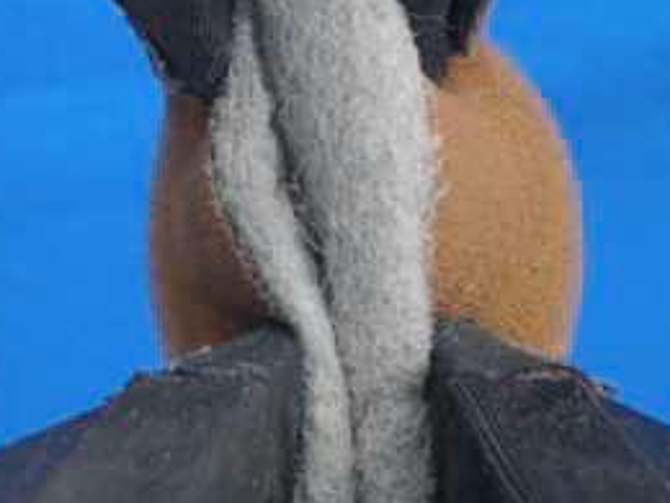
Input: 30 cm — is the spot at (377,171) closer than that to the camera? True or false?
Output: True.
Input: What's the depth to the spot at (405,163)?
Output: I'd estimate 14.7 cm.
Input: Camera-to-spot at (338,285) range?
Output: Looks like 14.7 cm.
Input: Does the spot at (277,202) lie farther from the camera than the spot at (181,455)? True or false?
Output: True.
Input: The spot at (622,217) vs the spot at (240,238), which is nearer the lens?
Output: The nearer one is the spot at (240,238).
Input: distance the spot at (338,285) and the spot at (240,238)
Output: I get 1.0 cm.
